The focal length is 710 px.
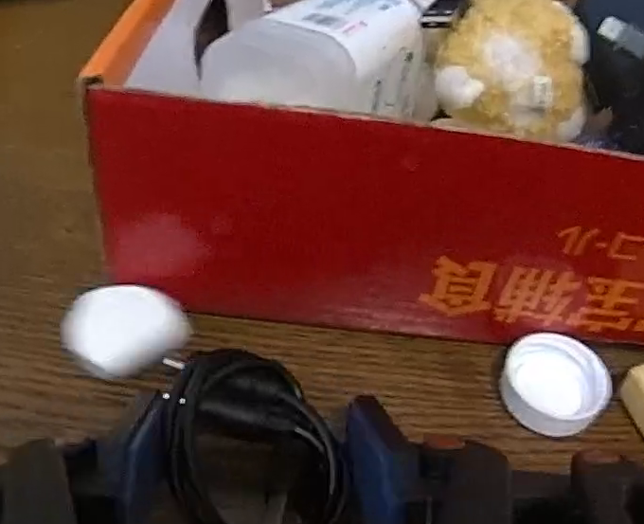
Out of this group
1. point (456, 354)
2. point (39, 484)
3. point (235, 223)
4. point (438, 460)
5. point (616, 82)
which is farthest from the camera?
point (616, 82)

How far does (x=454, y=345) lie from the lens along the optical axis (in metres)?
0.20

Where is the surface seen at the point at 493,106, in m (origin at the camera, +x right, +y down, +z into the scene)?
(0.058, -0.051, 0.227)

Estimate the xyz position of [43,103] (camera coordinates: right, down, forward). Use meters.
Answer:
(-0.120, -0.069, 0.283)

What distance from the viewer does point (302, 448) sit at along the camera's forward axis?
149 mm

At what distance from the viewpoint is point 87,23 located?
352 millimetres

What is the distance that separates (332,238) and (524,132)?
95 millimetres

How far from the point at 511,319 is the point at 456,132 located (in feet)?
0.21

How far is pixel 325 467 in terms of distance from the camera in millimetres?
146

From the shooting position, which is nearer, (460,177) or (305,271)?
(460,177)

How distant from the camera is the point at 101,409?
172 millimetres

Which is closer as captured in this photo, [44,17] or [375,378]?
[375,378]

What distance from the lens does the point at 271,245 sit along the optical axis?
17.8cm

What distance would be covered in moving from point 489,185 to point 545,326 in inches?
2.14

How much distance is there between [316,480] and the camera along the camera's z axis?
0.483 ft

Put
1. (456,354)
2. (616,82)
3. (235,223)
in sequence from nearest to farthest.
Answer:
(235,223)
(456,354)
(616,82)

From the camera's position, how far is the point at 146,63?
0.18m

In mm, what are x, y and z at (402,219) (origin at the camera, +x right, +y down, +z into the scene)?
(19, -10, 169)

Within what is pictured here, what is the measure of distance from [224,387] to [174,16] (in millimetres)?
124

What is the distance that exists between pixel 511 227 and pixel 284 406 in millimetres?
69

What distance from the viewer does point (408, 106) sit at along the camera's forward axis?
242 millimetres

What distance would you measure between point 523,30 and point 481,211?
9.3 cm

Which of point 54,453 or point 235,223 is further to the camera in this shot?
point 235,223
